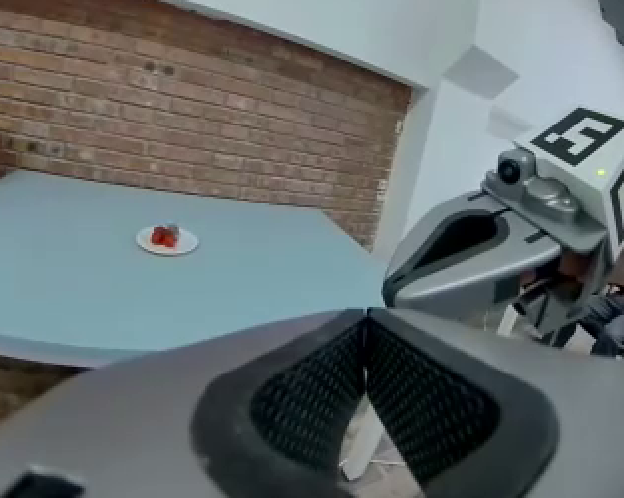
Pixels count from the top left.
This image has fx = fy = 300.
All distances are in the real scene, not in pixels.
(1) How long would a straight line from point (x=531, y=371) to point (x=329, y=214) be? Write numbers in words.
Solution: One hundred thirty-six centimetres.
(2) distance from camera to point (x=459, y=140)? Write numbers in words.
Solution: One hundred twenty-five centimetres.
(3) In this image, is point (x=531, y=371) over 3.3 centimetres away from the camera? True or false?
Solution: True.
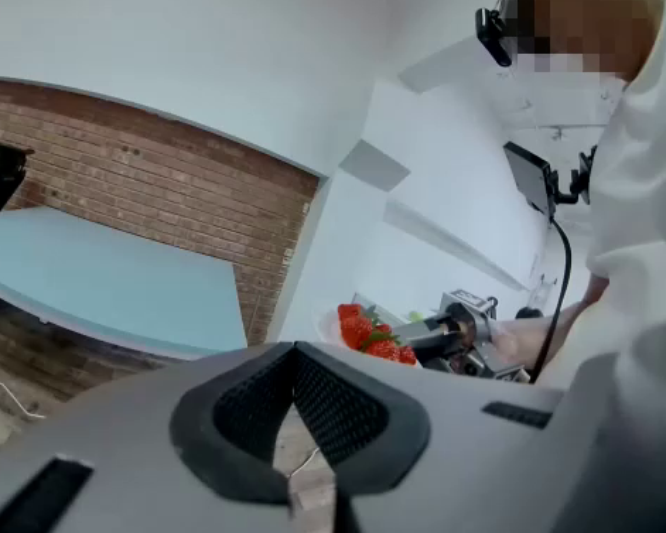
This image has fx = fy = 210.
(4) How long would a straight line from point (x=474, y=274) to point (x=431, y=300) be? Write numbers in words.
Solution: Seventy-seven centimetres.
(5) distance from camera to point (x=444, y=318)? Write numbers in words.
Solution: Twenty-eight centimetres.
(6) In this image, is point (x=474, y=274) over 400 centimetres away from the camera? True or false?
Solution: False.
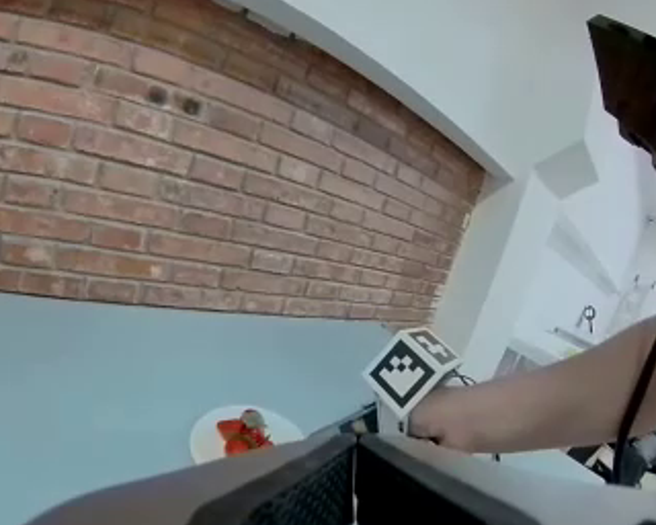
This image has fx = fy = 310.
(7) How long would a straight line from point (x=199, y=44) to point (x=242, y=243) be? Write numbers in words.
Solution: Forty-five centimetres.
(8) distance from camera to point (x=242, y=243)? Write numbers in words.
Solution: Seventy-four centimetres.
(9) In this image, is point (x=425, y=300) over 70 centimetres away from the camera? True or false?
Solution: True.
